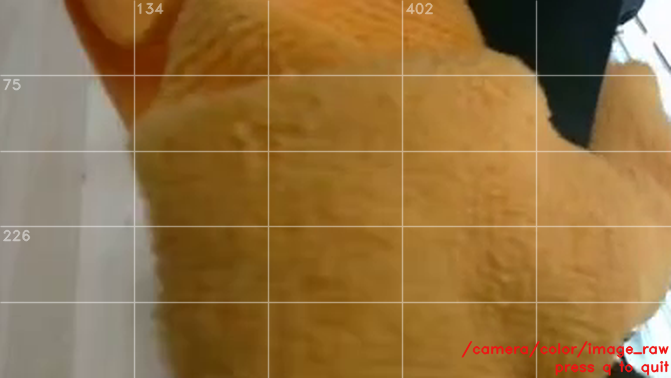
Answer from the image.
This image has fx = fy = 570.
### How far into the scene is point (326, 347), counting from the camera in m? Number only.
0.059

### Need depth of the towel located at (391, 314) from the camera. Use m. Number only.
0.060

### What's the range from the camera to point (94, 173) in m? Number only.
0.428

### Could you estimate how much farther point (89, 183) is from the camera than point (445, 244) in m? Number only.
0.355

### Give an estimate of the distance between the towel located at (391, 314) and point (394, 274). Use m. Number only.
0.004

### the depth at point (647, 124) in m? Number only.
0.098

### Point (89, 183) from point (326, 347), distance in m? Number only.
0.399

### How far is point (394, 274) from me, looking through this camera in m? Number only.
0.061

